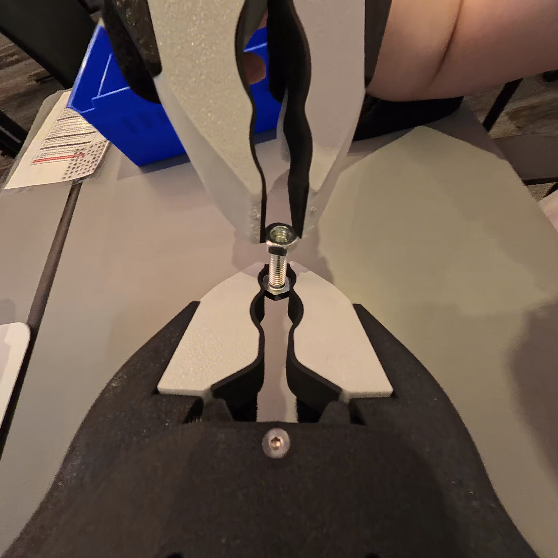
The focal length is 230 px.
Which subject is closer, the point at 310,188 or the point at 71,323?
the point at 310,188

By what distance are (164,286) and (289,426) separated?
270mm

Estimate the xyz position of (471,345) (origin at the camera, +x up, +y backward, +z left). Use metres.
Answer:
(-0.057, -0.201, -0.166)

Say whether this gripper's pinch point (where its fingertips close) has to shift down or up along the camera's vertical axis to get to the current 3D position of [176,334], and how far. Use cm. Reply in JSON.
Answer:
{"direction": "down", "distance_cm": 2.7}

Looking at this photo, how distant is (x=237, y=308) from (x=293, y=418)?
160mm

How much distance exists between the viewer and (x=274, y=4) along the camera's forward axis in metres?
0.074

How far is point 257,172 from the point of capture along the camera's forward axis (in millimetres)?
76

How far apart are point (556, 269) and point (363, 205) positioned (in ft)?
0.598

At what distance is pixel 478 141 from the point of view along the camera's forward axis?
0.915ft

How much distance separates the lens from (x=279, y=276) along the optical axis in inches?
4.22

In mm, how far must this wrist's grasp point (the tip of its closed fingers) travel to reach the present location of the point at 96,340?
256

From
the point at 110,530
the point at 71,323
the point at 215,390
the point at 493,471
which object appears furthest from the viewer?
the point at 71,323

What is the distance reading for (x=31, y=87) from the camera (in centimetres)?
234.9

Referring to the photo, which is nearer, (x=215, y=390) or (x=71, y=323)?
(x=215, y=390)

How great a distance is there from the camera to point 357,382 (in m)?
0.066

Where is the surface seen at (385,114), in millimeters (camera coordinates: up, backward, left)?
(208, -297, -135)

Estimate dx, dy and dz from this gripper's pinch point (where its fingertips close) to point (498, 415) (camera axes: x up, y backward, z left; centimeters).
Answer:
(-11.3, -3.6, -17.0)

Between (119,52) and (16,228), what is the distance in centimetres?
47.3

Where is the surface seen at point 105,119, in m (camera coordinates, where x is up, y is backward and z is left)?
(0.206, -0.302, 0.224)

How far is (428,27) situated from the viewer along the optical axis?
222 millimetres

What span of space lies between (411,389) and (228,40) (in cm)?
11.0

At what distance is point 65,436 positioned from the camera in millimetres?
234

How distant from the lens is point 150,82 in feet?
0.283

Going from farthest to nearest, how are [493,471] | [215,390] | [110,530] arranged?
[493,471], [215,390], [110,530]

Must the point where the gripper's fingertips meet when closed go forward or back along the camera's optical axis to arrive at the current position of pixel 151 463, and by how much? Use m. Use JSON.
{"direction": "back", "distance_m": 0.099}

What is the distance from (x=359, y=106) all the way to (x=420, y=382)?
0.092 m

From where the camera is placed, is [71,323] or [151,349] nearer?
[151,349]
